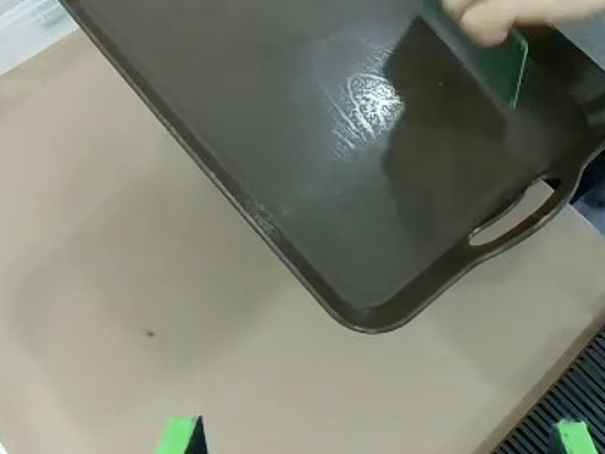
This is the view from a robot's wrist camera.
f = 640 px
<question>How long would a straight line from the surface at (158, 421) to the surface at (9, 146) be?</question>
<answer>about 36.1 cm</answer>
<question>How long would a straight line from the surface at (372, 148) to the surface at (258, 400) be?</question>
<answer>about 25.7 cm</answer>
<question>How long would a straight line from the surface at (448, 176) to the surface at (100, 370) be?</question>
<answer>about 36.5 cm</answer>
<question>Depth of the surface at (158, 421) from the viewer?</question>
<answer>about 54.8 cm</answer>
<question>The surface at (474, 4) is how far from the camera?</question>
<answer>about 37.7 cm</answer>
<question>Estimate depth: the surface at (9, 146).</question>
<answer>about 67.2 cm</answer>
